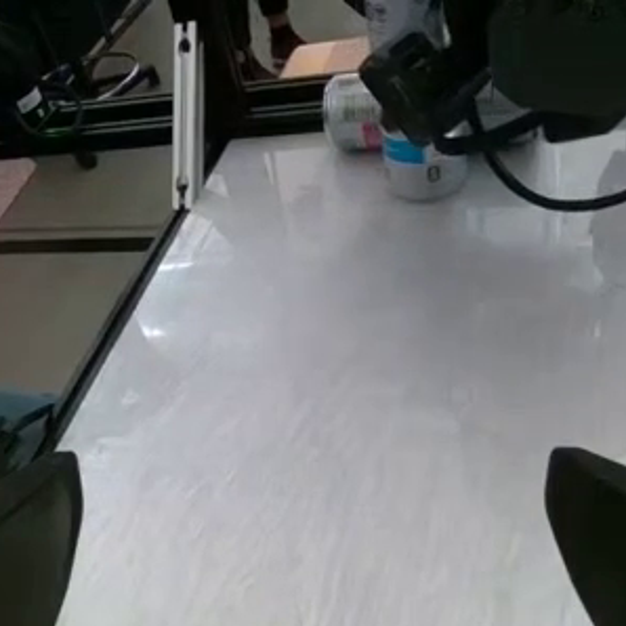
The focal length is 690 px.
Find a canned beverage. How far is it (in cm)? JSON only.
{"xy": [427, 175], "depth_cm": 48.0}
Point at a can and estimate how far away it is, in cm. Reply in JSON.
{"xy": [351, 112], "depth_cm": 51.4}
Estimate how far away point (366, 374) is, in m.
0.40
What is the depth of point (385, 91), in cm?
35.2
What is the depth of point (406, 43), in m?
0.34
